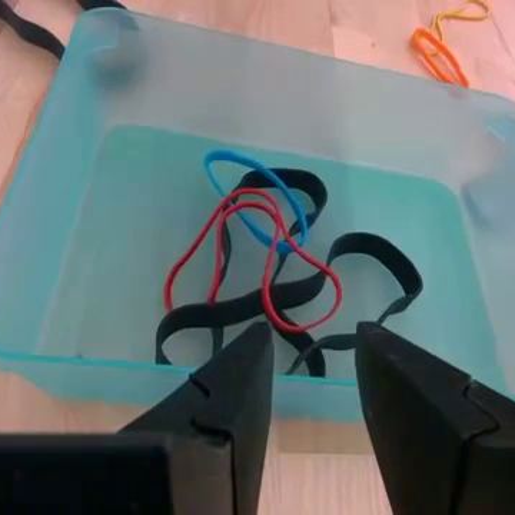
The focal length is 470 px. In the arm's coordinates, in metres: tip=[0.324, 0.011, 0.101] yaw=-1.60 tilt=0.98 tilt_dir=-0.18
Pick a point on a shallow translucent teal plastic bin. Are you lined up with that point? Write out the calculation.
Shallow translucent teal plastic bin: pixel (422, 149)
Spot straight below the gripper: (237, 448)
Offset right in the image ~ 0.112 m
Offset up in the image ~ 0.186 m
Image right, in the arm's axes = (cos(yaw), sin(yaw)) = (cos(-1.60), sin(-1.60)) = (-0.029, -1.000)
Image up, in the arm's axes = (-sin(yaw), cos(yaw)) = (1.000, -0.029)
Move = offset right * image right + offset up * image up = 0.112 * (-0.029, -1.000) + 0.186 * (1.000, -0.029) = (0.183, -0.117) m
Target = tip + move = (0.324, 0.011) + (0.183, -0.117) = (0.507, -0.106) m
Distance to move = sqrt(0.183**2 + (-0.117)**2) = 0.217 m
Lined up (within 0.02 m)? 0.217 >= 0.02, so no
